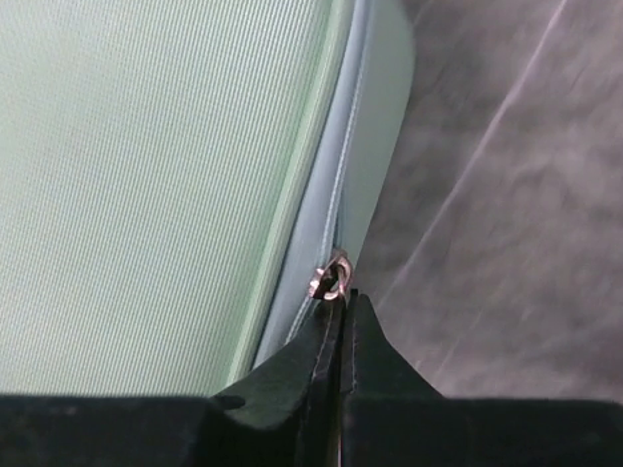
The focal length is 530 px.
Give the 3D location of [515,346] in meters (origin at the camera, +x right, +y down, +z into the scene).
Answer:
(0.079, 0.044, 0.195)

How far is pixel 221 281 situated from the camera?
144 mm

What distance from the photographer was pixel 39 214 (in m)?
0.161

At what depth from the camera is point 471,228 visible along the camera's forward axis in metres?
0.196

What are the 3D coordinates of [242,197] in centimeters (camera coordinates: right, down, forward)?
(-1.8, -0.9, 14.0)

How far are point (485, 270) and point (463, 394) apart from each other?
0.167 ft

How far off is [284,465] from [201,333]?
0.332ft

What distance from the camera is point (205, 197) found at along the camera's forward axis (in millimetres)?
144

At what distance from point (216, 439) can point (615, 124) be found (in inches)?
7.45

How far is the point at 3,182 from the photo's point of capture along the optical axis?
0.537 feet

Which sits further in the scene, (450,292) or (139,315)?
(450,292)

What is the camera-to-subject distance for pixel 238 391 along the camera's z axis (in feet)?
0.265

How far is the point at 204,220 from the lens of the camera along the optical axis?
14.4 cm

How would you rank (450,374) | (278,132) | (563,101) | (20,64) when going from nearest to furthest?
(278,132), (20,64), (563,101), (450,374)

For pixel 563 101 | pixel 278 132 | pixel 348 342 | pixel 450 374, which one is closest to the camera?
pixel 348 342

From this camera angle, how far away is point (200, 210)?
0.145m

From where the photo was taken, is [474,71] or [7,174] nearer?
[7,174]

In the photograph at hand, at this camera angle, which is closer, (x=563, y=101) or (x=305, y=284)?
(x=305, y=284)

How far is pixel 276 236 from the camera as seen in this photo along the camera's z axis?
0.444ft

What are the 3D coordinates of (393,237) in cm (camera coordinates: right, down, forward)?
(3.3, 0.2, 20.6)

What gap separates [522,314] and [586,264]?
0.030 meters

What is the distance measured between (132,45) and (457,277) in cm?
13.6

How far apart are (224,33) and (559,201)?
0.130 m
